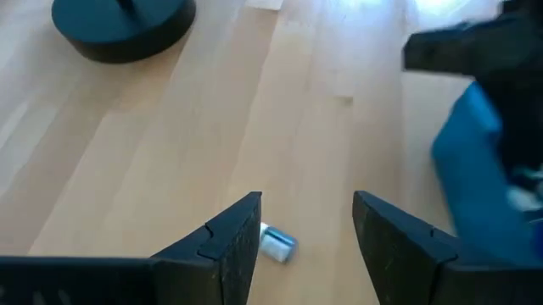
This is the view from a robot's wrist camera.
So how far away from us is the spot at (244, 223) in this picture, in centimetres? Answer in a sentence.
In camera coordinates, the spot at (244, 223) has a depth of 7.8cm.
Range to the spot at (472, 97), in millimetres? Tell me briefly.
Measured from the camera, the spot at (472, 97) is 188mm away.
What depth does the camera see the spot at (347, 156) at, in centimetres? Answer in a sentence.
The distance from the camera to the spot at (347, 156) is 24.9cm.
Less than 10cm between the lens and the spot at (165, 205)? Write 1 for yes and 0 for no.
0
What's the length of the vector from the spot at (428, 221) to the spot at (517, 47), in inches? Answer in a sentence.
The segment joining the spot at (428, 221) and the spot at (517, 47) has a length of 5.8in.
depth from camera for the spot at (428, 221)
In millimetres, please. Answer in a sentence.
The estimated depth of the spot at (428, 221) from the camera is 226mm.
